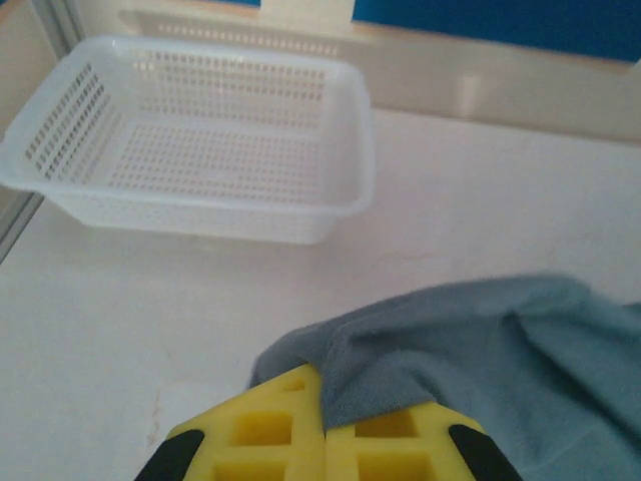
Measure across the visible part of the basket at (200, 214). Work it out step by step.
Physical span: about 35.3 cm
Edge pixels: (12, 123), (374, 154)
Apparent span = sqrt((374 - 12)^2 + (154 - 123)^2) = 363 px
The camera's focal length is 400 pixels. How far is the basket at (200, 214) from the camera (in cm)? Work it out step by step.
Distance from the camera = focal length * physical span / apparent span = 400 * 35.3 / 363 = 38.9 cm
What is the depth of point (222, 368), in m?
0.364
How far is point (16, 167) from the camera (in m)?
0.351
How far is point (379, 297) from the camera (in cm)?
42.7
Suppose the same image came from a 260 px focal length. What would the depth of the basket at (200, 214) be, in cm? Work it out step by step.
Distance from the camera = focal length * physical span / apparent span = 260 * 35.3 / 363 = 25.3 cm
